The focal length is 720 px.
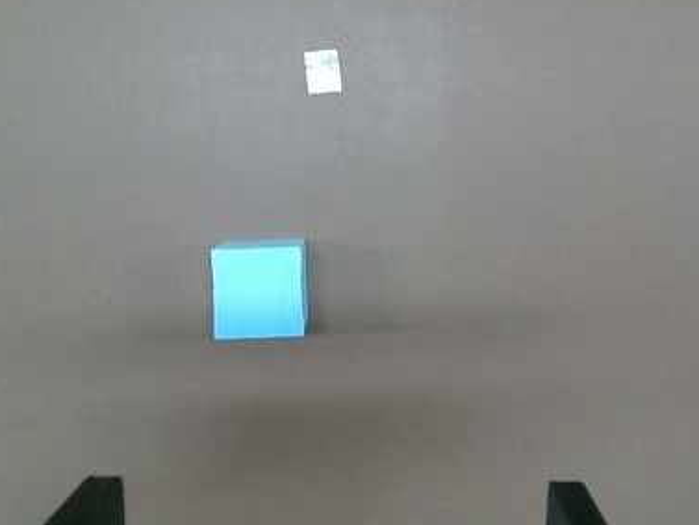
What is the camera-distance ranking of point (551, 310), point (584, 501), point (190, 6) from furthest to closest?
point (551, 310)
point (190, 6)
point (584, 501)

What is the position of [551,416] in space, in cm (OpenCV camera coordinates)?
(15.6, 11.8, 55.3)

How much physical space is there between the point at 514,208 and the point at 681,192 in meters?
0.129

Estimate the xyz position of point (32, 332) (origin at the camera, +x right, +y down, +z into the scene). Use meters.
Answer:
(-0.229, 0.050, 0.534)

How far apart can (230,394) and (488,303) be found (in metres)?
0.204

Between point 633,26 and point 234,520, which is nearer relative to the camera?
point 633,26

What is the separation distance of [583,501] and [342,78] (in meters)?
0.414

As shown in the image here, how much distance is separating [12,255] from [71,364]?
90mm

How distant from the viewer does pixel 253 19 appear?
502 mm

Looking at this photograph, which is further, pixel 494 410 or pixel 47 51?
pixel 494 410

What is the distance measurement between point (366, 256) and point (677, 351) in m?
0.253

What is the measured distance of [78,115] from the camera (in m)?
0.511

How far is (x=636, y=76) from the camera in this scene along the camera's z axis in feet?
1.686

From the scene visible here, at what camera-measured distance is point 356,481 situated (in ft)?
1.828

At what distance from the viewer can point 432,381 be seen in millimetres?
547

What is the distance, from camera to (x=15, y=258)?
526 millimetres

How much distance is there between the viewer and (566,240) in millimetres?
533

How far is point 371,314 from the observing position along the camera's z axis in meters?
0.539

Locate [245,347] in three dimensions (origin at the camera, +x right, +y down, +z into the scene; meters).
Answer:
(-0.076, 0.062, 0.539)

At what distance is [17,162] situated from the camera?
51.5 cm

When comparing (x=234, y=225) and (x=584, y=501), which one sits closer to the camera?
(x=584, y=501)

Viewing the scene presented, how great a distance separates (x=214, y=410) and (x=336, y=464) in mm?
101

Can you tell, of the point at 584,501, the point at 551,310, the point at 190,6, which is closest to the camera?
the point at 584,501
